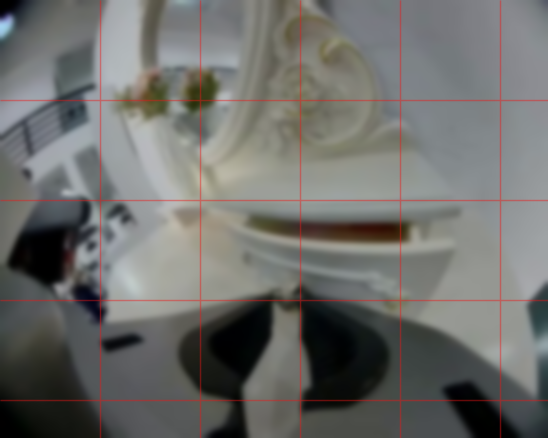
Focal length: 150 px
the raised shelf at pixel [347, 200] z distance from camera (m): 0.085
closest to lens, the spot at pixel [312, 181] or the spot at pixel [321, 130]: spot at pixel [312, 181]
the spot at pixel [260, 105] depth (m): 0.203
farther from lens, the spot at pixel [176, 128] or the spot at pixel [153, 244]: spot at pixel [153, 244]
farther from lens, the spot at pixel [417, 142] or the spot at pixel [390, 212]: spot at pixel [417, 142]
